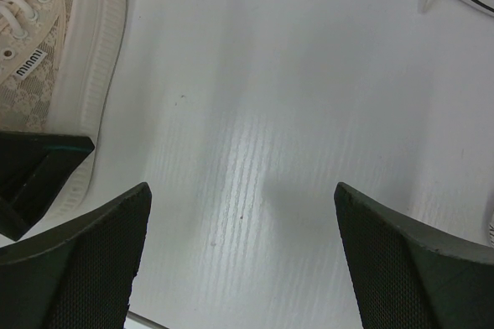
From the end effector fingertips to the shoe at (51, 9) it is 19.1cm.
